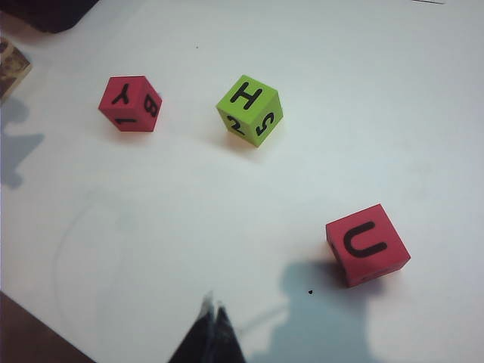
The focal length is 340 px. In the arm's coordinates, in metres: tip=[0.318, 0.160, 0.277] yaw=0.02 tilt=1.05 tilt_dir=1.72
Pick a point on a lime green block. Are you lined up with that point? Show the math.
Lime green block: pixel (249, 109)
Where the gripper would land, going straight down: (299, 348)
Gap right in the picture: about -0.035 m
Gap up in the picture: about 0.228 m
Picture right, in the arm's axes = (cos(yaw), sin(yaw)) = (cos(0.02), sin(0.02)) = (1.000, 0.020)
Picture up, in the arm's axes = (-sin(yaw), cos(yaw)) = (-0.020, 1.000)
Move = gap right * picture right + gap up * picture up = -0.035 * (1.000, 0.020) + 0.228 * (-0.020, 1.000) = (-0.040, 0.227) m
Goal = tip + move = (0.318, 0.160) + (-0.040, 0.227) = (0.278, 0.387) m
Length of the move = sqrt((-0.040)^2 + 0.227^2) = 0.230 m
Lined up (within 0.02 m)? 0.230 >= 0.02, so no
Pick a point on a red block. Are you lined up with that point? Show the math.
Red block: pixel (367, 246)
Where the gripper would land, going straight down: (299, 348)
Gap right in the picture: about 0.063 m
Gap up in the picture: about 0.074 m
Picture right, in the arm's axes = (cos(yaw), sin(yaw)) = (cos(0.02), sin(0.02)) = (1.000, 0.020)
Picture up, in the arm's axes = (-sin(yaw), cos(yaw)) = (-0.020, 1.000)
Move = gap right * picture right + gap up * picture up = 0.063 * (1.000, 0.020) + 0.074 * (-0.020, 1.000) = (0.062, 0.075) m
Goal = tip + move = (0.318, 0.160) + (0.062, 0.075) = (0.380, 0.235) m
Length of the move = sqrt(0.062^2 + 0.075^2) = 0.097 m
Lined up (within 0.02 m)? 0.097 >= 0.02, so no
